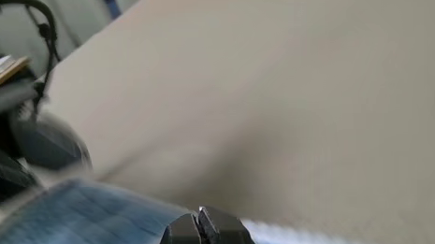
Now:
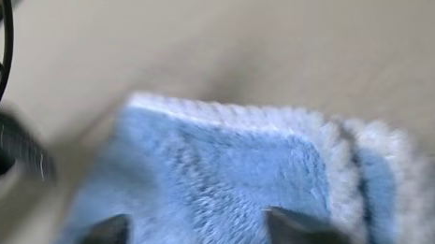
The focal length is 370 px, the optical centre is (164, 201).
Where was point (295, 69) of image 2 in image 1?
[341, 164]
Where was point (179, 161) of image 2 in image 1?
hidden
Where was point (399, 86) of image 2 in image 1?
out of view
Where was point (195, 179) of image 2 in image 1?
out of view
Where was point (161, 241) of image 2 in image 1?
out of view
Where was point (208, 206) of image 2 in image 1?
out of view
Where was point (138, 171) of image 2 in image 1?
out of view
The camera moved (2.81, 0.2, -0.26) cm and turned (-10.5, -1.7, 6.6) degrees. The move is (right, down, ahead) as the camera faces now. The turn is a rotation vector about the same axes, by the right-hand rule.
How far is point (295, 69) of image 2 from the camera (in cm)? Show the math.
Match in image 1: (341, 164)
Lens distortion: small
With the camera's turn undone = (341, 164) rotated by (10.5, 1.7, -6.6) degrees = (353, 70)
Shift in x = 353 - 295 = 58 px
Pixels from centre = 353 - 164 = 189 px
Depth = (focal length * move right - pixels from centre * move ahead) / shift = (370 * 2.81 - 189 * (-0.26)) / 58 = (1039.7 - (-49.14)) / 58 = 1088.84 / 58 = 18.8 cm
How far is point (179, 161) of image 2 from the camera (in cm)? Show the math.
Match in image 1: hidden, so can't triangulate
Depth: about 14.3 cm
